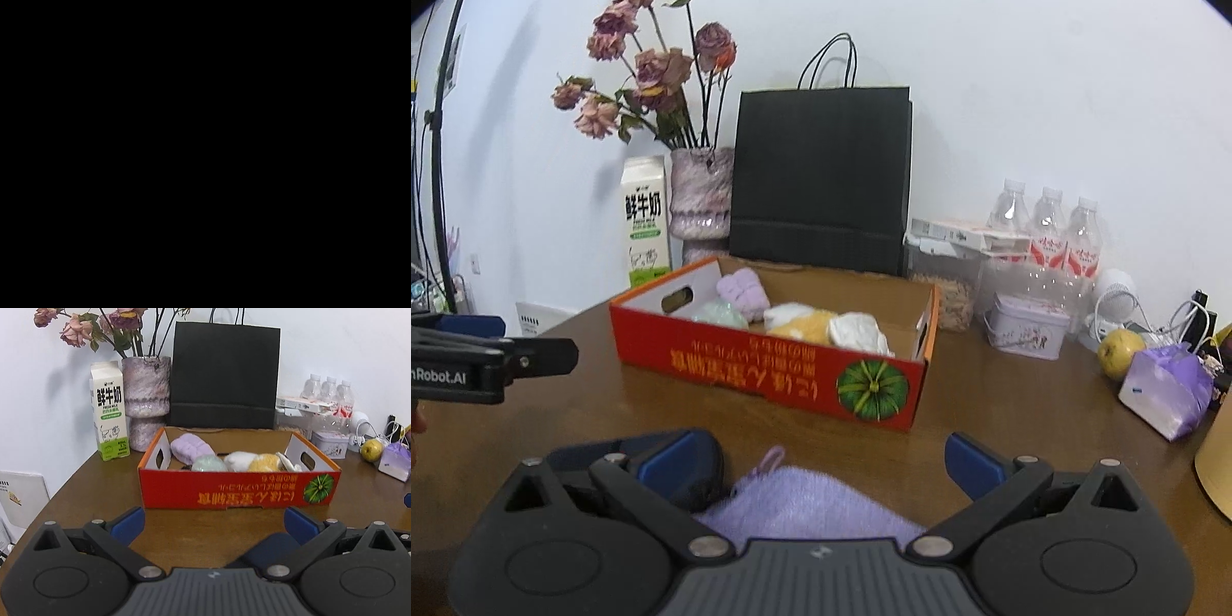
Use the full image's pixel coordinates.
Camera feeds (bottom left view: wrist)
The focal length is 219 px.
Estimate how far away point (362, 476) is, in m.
0.46
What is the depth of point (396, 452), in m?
0.44
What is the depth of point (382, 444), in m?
0.51
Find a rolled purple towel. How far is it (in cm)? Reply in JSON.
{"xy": [191, 448], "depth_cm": 46.0}
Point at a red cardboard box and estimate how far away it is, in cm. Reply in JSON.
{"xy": [239, 490], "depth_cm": 32.3}
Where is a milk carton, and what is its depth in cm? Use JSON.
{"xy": [109, 411], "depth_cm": 45.4}
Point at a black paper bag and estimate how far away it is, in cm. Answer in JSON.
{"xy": [225, 376], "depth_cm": 49.0}
